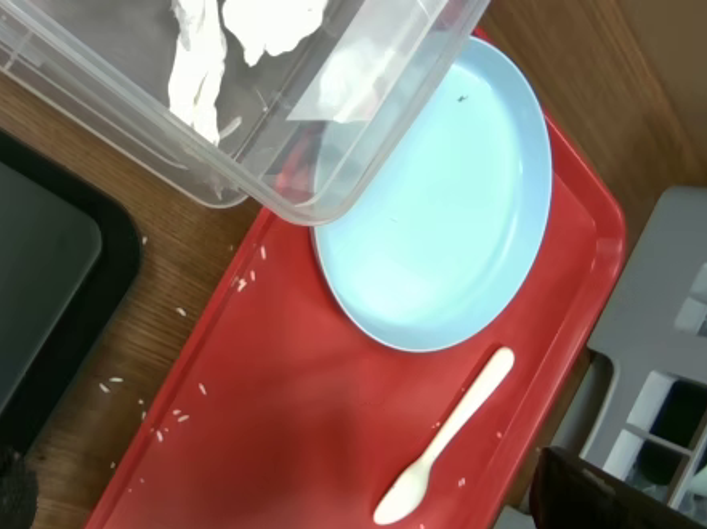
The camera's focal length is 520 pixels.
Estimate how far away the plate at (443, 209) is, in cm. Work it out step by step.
Physical size ≈ 18.0 cm
Edges: (361, 326), (539, 108)
Apparent size = √((539 - 361)² + (326 - 108)²) = 281 px
Depth = focal length · physical size / apparent size = 520 · 18.0 / 281 = 33.3 cm
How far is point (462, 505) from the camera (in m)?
0.40
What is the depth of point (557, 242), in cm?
39.2
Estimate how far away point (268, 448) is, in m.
0.31
